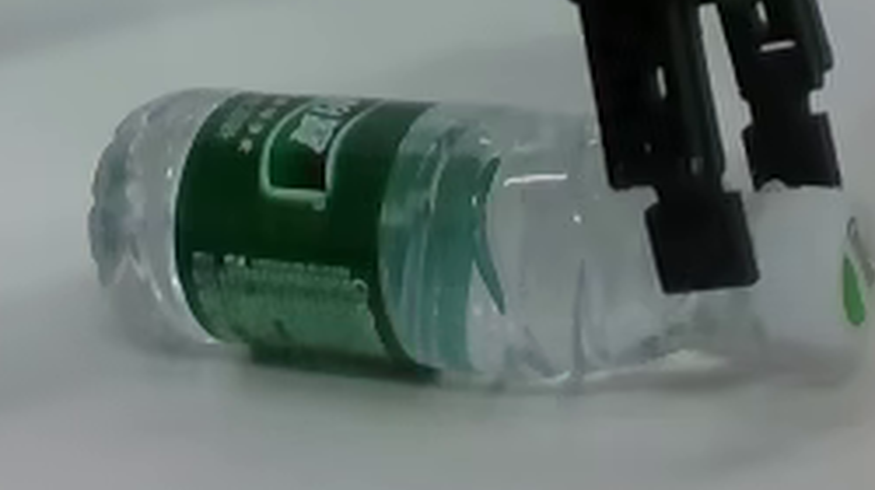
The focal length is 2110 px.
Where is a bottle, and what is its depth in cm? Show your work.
Position in the image: (285, 225)
Edges: (468, 374), (497, 110)
Size in the image = √((497 − 468)² + (374 − 110)²) = 266 px
Physical size ≈ 5.8 cm
Distance = focal length × physical size ÷ size in the image = 2110 × 5.8 ÷ 266 = 46.0 cm
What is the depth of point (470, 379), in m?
0.473
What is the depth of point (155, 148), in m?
0.494
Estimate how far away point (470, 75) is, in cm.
66.5
